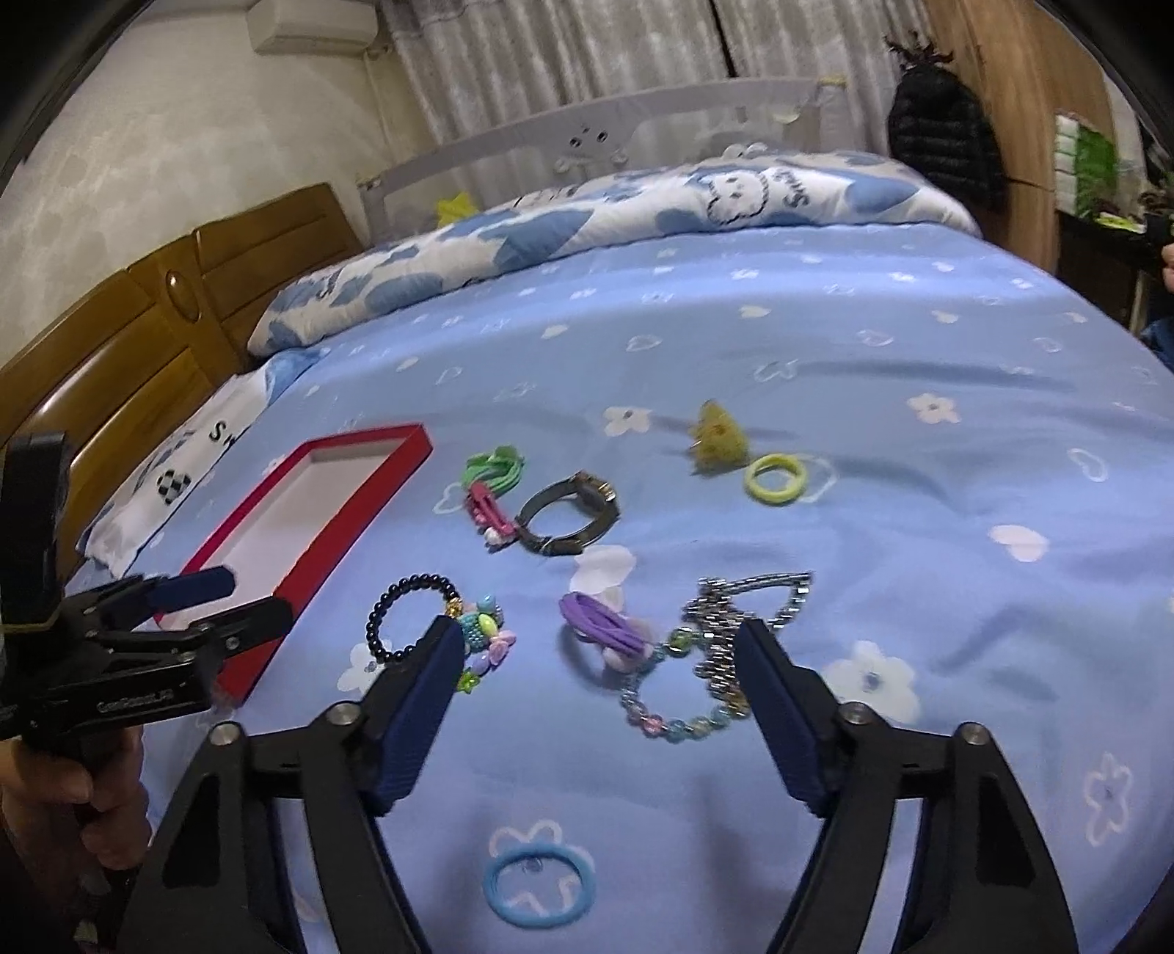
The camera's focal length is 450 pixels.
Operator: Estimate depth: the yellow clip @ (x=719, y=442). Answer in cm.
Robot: About 27.7 cm
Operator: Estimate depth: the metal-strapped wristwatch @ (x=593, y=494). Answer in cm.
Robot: About 28.0 cm
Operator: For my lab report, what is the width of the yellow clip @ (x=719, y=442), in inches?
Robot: About 1.3 in
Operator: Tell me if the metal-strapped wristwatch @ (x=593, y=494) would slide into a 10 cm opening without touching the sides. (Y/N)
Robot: Y
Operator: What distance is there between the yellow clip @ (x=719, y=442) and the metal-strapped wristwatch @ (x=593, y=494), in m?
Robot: About 0.087 m
